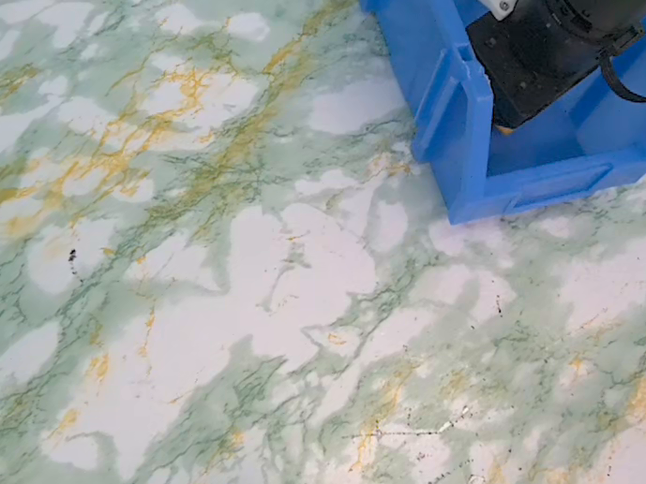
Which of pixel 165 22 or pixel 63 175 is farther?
pixel 165 22

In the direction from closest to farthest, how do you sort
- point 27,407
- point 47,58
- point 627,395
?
point 27,407 → point 627,395 → point 47,58

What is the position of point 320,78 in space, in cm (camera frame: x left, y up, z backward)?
(0.2, 12.1, -49.8)

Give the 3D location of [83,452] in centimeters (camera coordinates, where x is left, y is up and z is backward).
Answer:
(14.1, -11.6, -37.0)

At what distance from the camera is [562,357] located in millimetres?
436

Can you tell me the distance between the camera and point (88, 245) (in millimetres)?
417

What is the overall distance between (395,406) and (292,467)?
0.245ft

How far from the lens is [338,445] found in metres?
0.391

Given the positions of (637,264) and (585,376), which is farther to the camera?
(637,264)

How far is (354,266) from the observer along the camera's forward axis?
440 millimetres

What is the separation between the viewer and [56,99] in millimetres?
456

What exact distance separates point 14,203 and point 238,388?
191mm

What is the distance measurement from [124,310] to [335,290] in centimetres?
13.9

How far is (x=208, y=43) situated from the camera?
495 millimetres

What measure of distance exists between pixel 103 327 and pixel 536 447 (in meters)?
0.288

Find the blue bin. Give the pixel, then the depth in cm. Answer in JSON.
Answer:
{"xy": [520, 179], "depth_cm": 41.8}

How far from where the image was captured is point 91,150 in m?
0.444

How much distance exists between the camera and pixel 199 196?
1.453 feet
